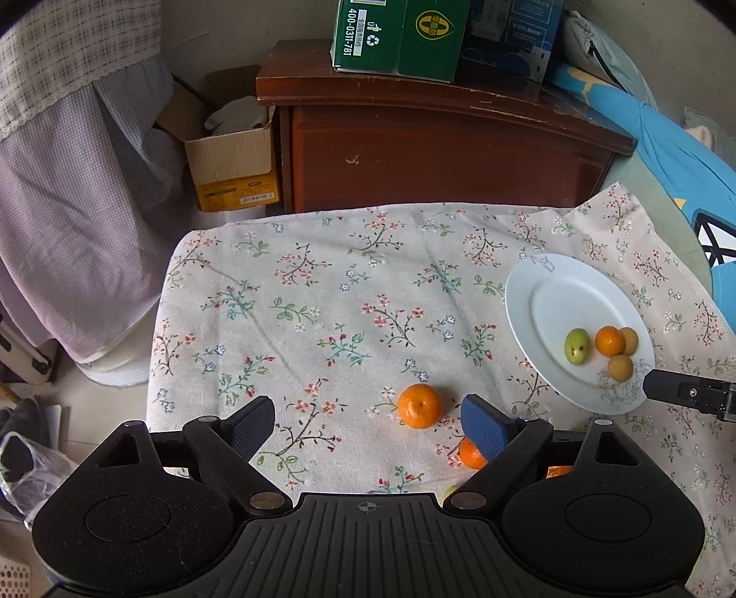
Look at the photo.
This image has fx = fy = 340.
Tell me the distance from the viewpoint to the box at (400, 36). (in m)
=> about 0.229 meters
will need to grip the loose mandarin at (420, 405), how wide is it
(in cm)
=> about 3.3 centimeters
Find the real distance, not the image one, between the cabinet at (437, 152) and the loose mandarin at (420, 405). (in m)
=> about 0.274 meters
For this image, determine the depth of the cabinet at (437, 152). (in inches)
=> about 13.7 inches
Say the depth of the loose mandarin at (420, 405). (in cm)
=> about 23.5 centimeters
